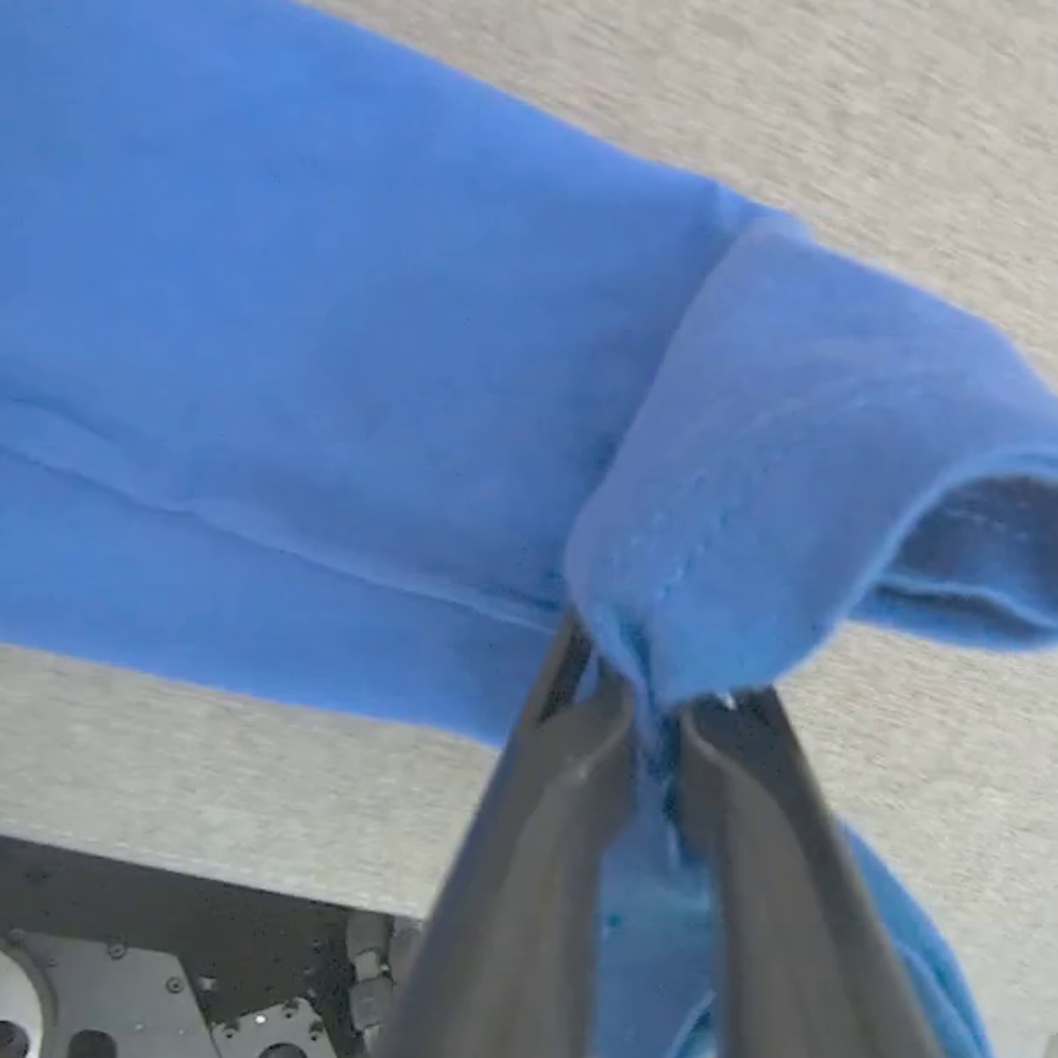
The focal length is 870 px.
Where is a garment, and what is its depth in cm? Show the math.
Location: (332, 374)
Opposite edges: (210, 682), (387, 43)
Size in pixels = √((387 - 210)² + (682 - 43)²) = 663 px
Actual size ≈ 13.1 cm
Depth = focal length × actual size / size in pixels = 870 × 13.1 / 663 = 17.2 cm
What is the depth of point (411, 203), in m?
0.167
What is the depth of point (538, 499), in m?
0.179
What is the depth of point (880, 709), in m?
0.224
